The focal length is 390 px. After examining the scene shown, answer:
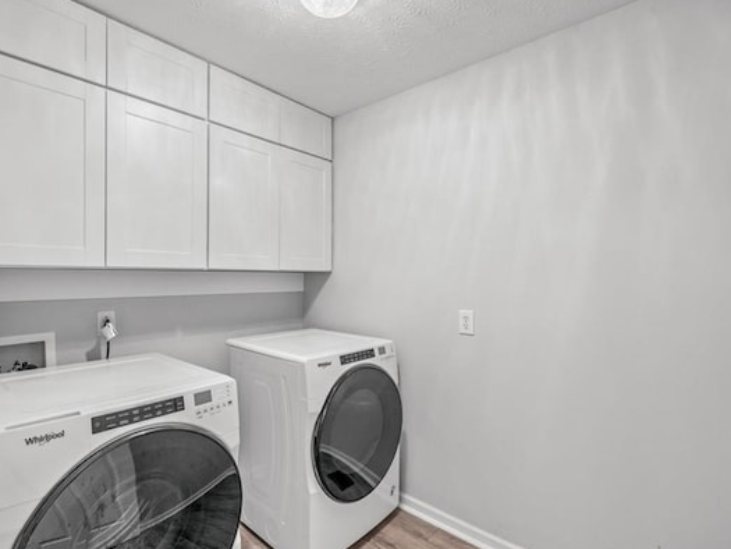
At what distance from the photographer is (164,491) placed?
1150 millimetres

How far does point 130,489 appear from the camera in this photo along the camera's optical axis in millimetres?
1084

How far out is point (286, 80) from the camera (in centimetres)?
202

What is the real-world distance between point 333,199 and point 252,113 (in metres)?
0.72

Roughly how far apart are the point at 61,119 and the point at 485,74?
70.3 inches

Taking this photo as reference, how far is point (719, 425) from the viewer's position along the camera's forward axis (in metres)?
1.37

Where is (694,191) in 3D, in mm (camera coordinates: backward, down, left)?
(-1414, -286, -1134)

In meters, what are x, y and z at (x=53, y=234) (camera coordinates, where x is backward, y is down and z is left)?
(-1.36, -0.14, 1.13)

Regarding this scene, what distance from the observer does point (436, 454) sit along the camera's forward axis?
6.66ft

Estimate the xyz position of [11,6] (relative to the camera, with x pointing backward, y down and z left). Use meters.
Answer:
(-1.26, -0.90, 1.19)

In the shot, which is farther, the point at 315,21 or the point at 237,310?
the point at 237,310

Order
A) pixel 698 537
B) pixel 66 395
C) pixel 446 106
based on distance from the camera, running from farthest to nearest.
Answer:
pixel 446 106
pixel 698 537
pixel 66 395

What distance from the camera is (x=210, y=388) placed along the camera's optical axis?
4.28 ft

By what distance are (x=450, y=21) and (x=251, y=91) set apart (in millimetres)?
1022

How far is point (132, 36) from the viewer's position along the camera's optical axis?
156cm

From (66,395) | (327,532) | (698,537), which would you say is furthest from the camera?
(327,532)

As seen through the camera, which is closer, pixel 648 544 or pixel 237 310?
pixel 648 544

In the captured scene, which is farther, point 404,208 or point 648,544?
point 404,208

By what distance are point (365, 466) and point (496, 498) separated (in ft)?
2.04

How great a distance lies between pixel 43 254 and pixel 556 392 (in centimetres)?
206

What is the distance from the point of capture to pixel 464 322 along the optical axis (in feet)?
6.37

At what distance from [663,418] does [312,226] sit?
1.86 meters

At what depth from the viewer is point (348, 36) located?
1658 mm
